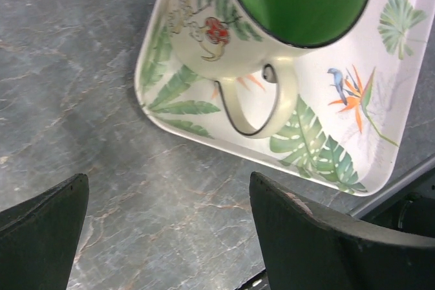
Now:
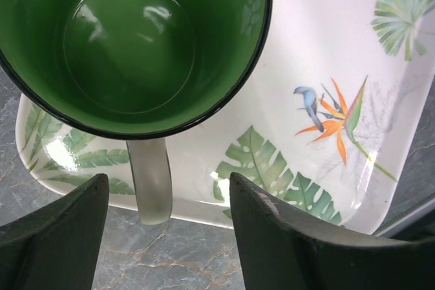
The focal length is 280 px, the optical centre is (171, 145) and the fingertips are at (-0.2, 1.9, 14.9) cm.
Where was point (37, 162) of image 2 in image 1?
[145, 102]
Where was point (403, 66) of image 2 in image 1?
[397, 63]
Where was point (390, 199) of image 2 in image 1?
[394, 160]
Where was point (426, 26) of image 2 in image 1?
[411, 35]
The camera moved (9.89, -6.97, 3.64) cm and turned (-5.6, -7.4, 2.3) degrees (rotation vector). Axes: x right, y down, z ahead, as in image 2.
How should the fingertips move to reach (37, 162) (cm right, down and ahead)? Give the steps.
Match in image 1: (145, 102)
Lens distortion: small
Without the rotation = (145, 102) rotated by (5.6, 7.4, -2.3) degrees = (179, 74)
Parallax in x = 179 - 37 = 142 px
Pixels from centre = 179 - 171 = 8 px
Depth = (focal length * move right - pixels from centre * move ahead) / parallax = (280 * 9.89 - 8 * 3.64) / 142 = (2769.2 - 29.12) / 142 = 2740.08 / 142 = 19.3 cm
Right of the camera = (x - centre x) * depth / focal length = (37 - 171) * 19.3 / 280 = -9.2 cm
Down from the camera = (y - centre y) * depth / focal length = (162 - 145) * 19.3 / 280 = 1.2 cm
Offset = (right, down, depth) - fingertips = (-9.2, 1.2, 19.3) - (-0.2, 1.9, 14.9) = (-9.0, -0.7, 4.4) cm
Between the fingers? no
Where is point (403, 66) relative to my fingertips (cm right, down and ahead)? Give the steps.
Match in image 1: (397, 63)
Lens distortion: small
Without the rotation = (397, 63) rotated by (5.6, 7.4, -2.3) degrees = (470, 8)
Parallax in x = 470 - 403 = 67 px
Pixels from centre = 470 - 171 = 299 px
Depth = (focal length * move right - pixels from centre * move ahead) / parallax = (280 * 9.89 - 299 * 3.64) / 67 = (2769.2 - 1088.36) / 67 = 1680.84 / 67 = 25.1 cm
Right of the camera ≈ 21.1 cm
Down from the camera ≈ -7.1 cm
Offset = (right, down, depth) - fingertips = (21.1, -7.1, 25.1) - (-0.2, 1.9, 14.9) = (21.3, -9.0, 10.2) cm
Between the fingers? no
